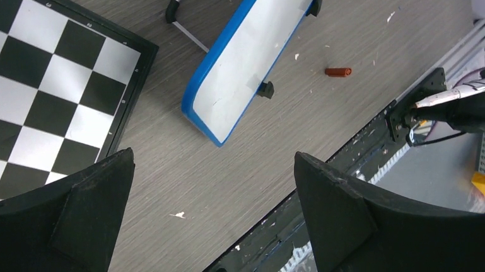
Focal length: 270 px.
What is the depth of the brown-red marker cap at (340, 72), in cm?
41.0
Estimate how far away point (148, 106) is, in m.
0.317
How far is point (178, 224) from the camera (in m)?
0.360
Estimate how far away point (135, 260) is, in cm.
34.1
